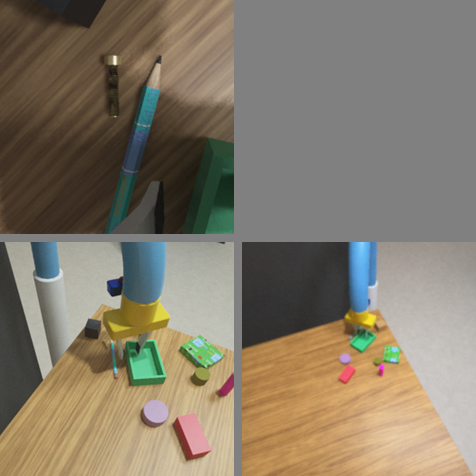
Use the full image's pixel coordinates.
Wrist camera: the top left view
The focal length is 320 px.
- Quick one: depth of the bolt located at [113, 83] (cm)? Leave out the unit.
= 14.6
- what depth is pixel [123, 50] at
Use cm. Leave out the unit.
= 14.9
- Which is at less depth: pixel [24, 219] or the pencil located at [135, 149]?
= pencil located at [135, 149]
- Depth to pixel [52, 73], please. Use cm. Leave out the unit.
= 15.7
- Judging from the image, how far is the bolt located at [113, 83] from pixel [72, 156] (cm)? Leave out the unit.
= 4.1
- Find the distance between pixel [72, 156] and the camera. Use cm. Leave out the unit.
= 16.1
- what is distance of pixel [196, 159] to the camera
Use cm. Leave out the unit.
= 15.0
